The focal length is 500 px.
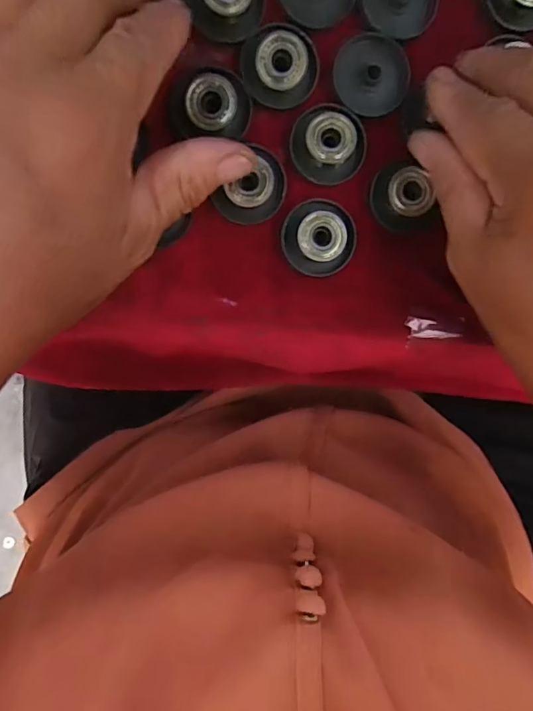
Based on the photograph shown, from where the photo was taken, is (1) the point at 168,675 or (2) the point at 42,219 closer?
(2) the point at 42,219

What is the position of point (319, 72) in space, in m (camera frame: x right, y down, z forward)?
(0.023, -0.120, 0.210)

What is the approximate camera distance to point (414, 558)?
0.24 metres

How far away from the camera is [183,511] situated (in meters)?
0.25

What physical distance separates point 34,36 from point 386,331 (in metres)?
0.18

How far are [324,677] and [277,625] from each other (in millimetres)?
23

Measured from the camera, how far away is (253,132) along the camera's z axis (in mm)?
214

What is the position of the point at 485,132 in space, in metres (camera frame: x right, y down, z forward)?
(0.078, -0.079, 0.175)

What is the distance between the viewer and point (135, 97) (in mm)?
151

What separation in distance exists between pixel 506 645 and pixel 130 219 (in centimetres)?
22.2

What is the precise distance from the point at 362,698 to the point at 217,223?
0.18 meters

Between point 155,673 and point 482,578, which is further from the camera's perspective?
point 482,578

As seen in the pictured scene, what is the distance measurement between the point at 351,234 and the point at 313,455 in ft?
0.48

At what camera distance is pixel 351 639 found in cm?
17.9

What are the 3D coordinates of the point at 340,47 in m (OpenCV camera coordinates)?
(0.031, -0.130, 0.209)

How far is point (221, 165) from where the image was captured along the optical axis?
176 millimetres

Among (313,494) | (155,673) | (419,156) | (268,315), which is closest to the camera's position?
(155,673)

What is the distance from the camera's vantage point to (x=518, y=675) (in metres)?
0.19

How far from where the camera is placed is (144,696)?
0.16m

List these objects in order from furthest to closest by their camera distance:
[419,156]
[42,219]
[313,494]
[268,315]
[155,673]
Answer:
[313,494], [268,315], [419,156], [155,673], [42,219]

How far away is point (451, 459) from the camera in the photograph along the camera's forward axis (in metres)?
0.37

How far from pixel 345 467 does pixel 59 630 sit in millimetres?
181

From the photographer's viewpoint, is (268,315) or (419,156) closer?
(419,156)
